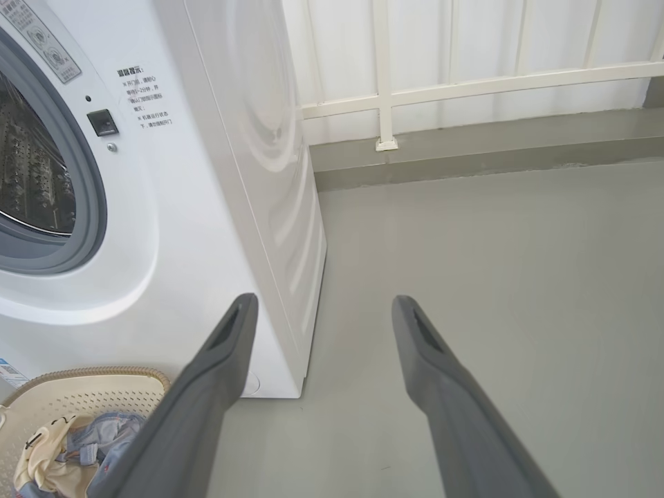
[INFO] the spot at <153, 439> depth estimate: 0.06 m
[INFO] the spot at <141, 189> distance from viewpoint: 0.32 m
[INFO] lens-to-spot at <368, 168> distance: 1.00 m
